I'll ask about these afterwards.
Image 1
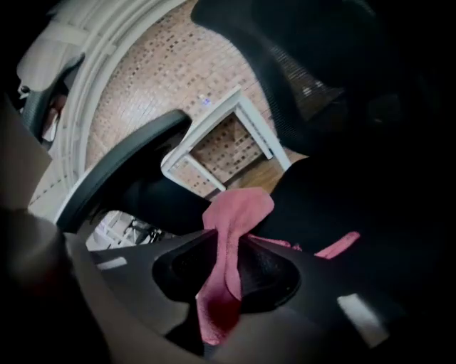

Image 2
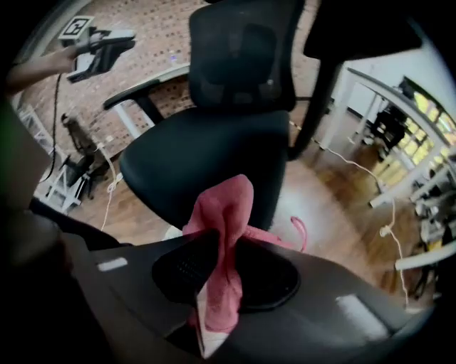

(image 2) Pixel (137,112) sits 105 cm from the camera.
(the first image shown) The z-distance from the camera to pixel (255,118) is 60 cm.
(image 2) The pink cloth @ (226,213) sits 11 cm from the camera.
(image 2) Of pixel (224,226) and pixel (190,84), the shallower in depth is pixel (224,226).
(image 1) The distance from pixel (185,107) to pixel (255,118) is 86 cm.
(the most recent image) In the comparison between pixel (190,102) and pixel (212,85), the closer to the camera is pixel (212,85).
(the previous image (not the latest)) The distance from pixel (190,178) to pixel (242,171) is 69 cm.
